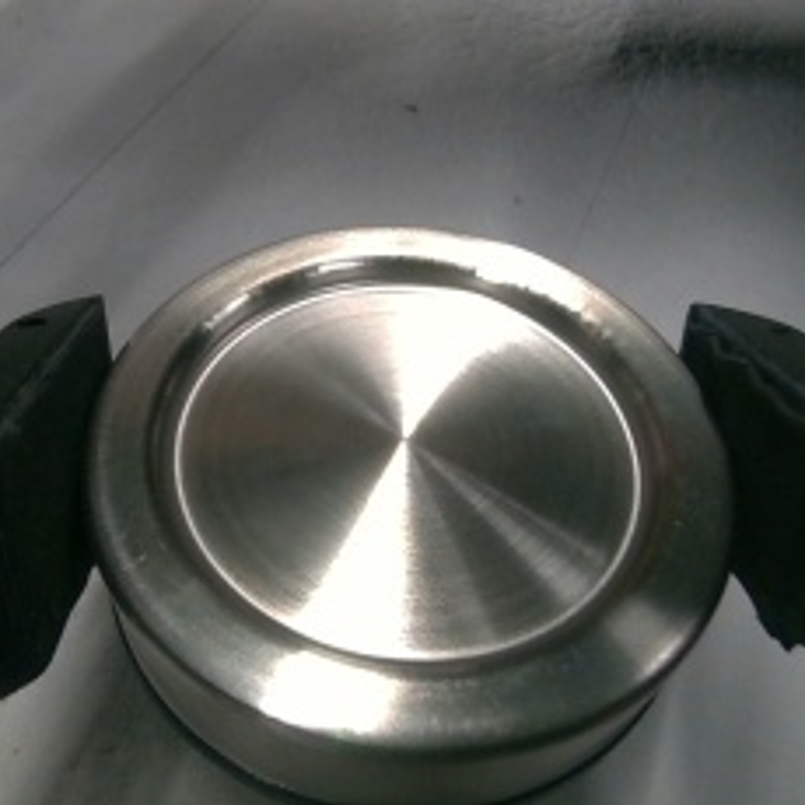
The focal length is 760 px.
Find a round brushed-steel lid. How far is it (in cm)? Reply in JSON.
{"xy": [411, 481], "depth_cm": 8.0}
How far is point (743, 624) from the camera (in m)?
0.115
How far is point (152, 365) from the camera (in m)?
0.085
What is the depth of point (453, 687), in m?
0.068
